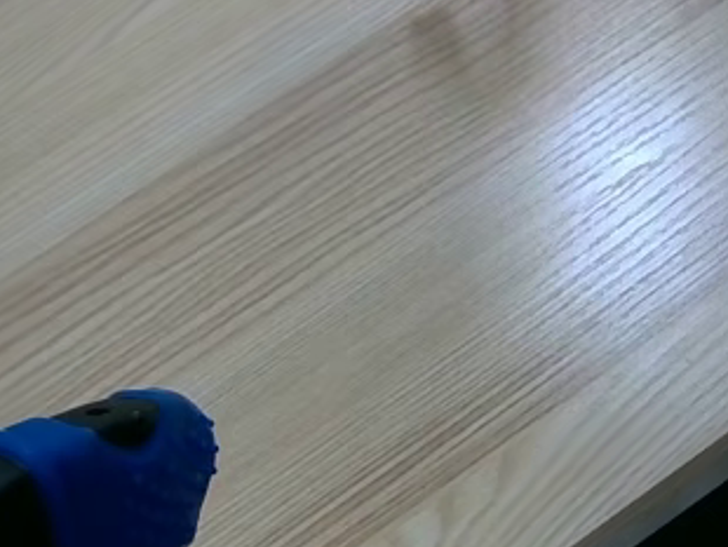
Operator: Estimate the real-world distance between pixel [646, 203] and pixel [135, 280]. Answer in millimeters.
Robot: Roughly 177 mm
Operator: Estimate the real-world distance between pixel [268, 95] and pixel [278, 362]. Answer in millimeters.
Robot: Roughly 110 mm
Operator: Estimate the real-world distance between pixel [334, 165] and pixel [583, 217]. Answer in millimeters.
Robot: Roughly 92 mm
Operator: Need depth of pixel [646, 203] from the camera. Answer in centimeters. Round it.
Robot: Roughly 29 cm
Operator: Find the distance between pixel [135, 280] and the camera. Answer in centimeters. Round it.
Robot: Roughly 34 cm
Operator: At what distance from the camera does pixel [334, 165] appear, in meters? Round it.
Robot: Roughly 0.33 m
